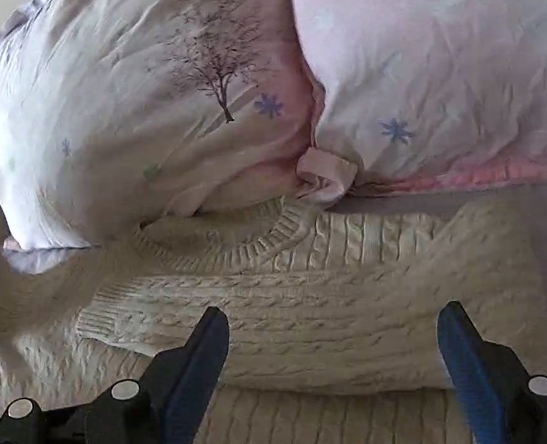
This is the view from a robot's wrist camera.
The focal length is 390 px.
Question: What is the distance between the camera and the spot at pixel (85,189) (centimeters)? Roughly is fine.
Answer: 37

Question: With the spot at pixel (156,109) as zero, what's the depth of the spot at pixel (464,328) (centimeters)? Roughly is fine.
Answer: -23

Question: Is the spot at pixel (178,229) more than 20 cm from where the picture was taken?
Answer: yes

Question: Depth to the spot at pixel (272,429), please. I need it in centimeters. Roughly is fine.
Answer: 17

